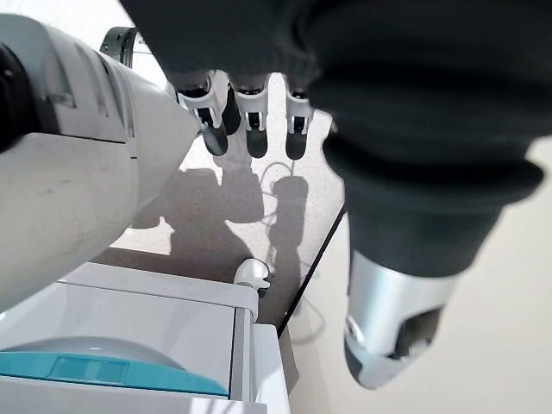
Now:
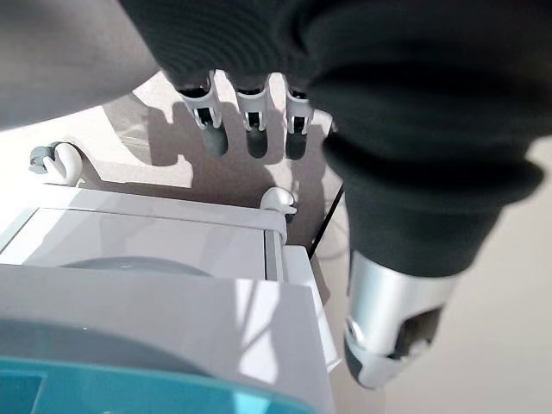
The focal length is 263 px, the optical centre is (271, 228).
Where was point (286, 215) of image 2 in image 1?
[259, 289]
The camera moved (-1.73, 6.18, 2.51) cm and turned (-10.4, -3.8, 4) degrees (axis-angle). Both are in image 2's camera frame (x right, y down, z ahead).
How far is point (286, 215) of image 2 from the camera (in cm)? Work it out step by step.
In image 1: (259, 289)
Lens distortion: small
Corrected for the turn = (259, 289) rotated by (10.4, 3.8, -4) degrees = (279, 240)
Shift in y = 240 − 215 = 25 px
Pixels from centre = 240 − 228 = 12 px
Depth = (focal length × move down − pixels from centre × move ahead) ÷ shift = (263 × 6.18 − 12 × 2.51) ÷ 25 = (1625.34 − 30.12) ÷ 25 = 1595.22 ÷ 25 = 63.8 cm
